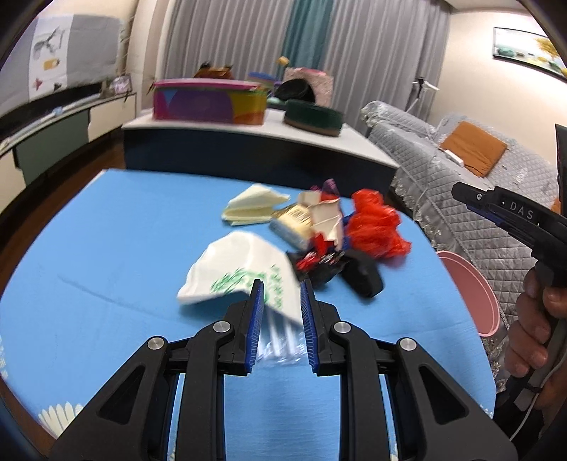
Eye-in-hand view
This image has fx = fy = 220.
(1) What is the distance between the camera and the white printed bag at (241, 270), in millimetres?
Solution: About 185mm.
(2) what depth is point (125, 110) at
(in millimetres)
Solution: About 1146mm.
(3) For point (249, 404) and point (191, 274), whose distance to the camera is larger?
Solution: Point (191, 274).
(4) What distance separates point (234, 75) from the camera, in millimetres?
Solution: About 1677mm.
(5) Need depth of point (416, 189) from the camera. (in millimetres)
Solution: About 987mm.
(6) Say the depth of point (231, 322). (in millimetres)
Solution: About 83mm.
